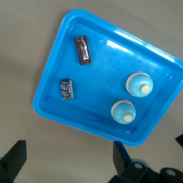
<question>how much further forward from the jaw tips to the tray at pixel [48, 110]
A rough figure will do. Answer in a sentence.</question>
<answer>Measured along the approach axis, the fingertips are short of the tray at pixel [48, 110] by 22 centimetres.</answer>
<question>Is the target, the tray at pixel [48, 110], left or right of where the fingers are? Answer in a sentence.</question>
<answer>Compared with the jaws, the tray at pixel [48, 110] is off to the left.</answer>
